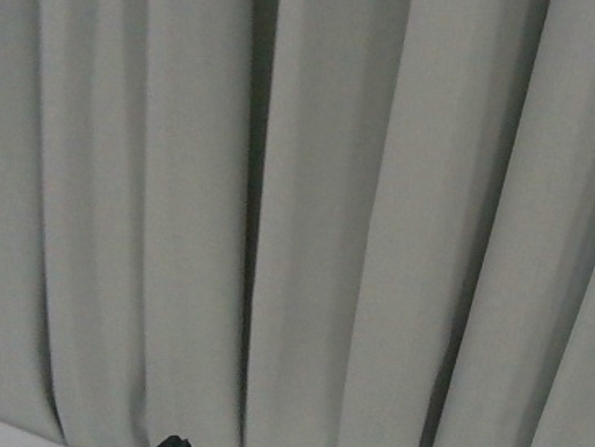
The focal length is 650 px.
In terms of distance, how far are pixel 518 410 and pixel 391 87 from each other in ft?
0.80

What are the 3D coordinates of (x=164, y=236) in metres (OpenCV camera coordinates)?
(-0.106, 0.012, 0.543)

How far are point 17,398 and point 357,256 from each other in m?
0.44

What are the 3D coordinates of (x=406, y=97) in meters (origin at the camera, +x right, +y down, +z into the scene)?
(0.069, -0.079, 0.415)

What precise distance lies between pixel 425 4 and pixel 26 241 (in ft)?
1.41

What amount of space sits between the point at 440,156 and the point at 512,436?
21.2 centimetres

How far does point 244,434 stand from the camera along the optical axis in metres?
0.58

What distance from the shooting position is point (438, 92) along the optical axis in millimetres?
404

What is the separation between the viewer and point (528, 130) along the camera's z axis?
393mm

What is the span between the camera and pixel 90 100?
0.55m

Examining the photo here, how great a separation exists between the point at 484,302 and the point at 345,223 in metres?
0.12

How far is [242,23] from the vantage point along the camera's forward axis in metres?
0.47

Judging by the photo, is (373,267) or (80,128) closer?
(373,267)

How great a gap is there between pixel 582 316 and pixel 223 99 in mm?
294

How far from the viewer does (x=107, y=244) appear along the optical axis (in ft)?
1.92

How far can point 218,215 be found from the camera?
52.1 cm

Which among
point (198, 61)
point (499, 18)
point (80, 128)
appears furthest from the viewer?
point (80, 128)

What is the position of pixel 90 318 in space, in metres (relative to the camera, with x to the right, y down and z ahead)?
(-0.190, 0.089, 0.625)

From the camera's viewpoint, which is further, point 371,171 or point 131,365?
point 131,365

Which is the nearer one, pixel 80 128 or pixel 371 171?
pixel 371 171

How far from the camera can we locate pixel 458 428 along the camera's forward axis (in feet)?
1.52

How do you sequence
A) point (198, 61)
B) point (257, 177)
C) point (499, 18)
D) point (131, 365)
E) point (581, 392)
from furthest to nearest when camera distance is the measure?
point (131, 365)
point (257, 177)
point (198, 61)
point (581, 392)
point (499, 18)

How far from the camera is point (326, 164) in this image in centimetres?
46.7
